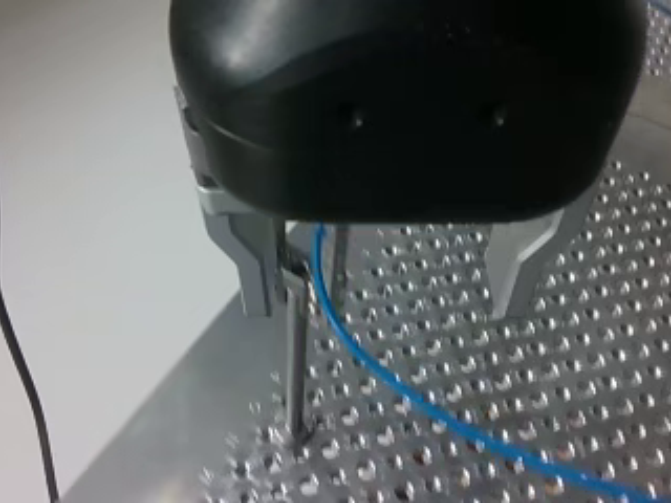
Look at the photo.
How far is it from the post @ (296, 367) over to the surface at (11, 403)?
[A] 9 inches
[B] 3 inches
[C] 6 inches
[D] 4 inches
C
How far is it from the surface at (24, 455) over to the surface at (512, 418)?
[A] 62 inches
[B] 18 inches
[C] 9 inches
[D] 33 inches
C
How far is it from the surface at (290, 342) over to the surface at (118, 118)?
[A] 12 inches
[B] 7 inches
A
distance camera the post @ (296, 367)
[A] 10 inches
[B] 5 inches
A
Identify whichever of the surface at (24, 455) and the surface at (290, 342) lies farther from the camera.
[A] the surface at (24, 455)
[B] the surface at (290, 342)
A
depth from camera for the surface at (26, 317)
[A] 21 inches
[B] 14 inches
B
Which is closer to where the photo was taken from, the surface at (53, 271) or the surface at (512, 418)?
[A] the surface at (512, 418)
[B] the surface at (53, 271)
A
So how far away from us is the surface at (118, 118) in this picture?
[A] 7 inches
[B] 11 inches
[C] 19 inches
C
